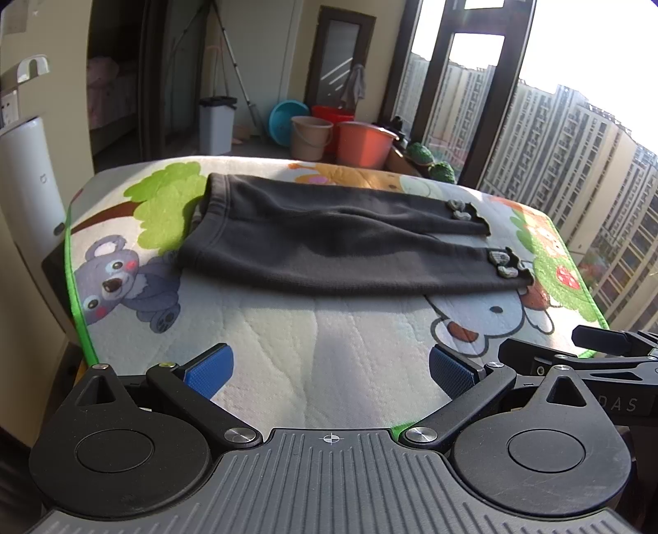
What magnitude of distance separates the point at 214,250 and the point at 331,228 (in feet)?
0.44

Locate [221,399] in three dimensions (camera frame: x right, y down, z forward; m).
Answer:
(-0.079, 0.091, 0.198)

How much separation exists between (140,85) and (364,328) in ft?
5.16

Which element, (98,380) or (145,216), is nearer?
(98,380)

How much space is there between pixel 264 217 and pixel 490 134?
3.806 feet

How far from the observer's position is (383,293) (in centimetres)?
31.2

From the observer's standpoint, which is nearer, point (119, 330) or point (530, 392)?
point (530, 392)

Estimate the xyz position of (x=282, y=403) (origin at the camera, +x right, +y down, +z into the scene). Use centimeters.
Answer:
(-3.5, 9.5, 20.6)

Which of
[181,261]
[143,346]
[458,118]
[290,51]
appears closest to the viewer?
[143,346]

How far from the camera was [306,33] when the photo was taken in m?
1.75

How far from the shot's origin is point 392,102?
2103 mm

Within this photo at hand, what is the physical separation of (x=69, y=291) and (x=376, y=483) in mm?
332

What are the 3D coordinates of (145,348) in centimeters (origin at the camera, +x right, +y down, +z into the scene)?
(-15.0, 6.2, 21.2)

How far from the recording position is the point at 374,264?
0.34m

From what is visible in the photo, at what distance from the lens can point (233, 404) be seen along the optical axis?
197mm

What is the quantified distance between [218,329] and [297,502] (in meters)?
0.22

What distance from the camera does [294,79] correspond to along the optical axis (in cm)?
198.6

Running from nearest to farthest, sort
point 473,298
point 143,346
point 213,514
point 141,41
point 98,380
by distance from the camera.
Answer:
1. point 213,514
2. point 98,380
3. point 143,346
4. point 473,298
5. point 141,41

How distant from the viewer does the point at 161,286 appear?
10.38 inches

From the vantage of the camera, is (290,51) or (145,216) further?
(290,51)

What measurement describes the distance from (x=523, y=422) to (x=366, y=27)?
2530mm

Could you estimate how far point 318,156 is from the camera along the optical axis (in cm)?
193.9

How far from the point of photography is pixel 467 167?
3.972 feet
